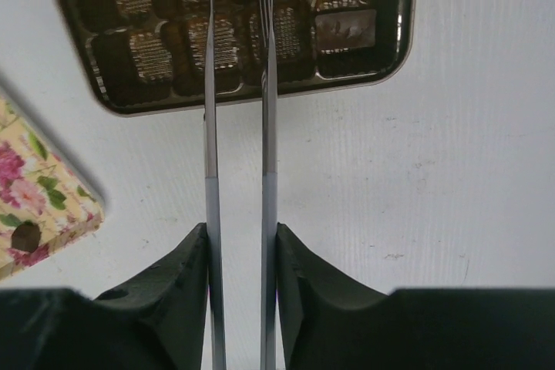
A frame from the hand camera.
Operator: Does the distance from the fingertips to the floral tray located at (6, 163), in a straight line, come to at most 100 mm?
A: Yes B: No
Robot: B
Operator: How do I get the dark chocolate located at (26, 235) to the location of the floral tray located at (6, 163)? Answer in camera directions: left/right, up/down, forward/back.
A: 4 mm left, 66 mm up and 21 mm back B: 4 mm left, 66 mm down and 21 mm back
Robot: A
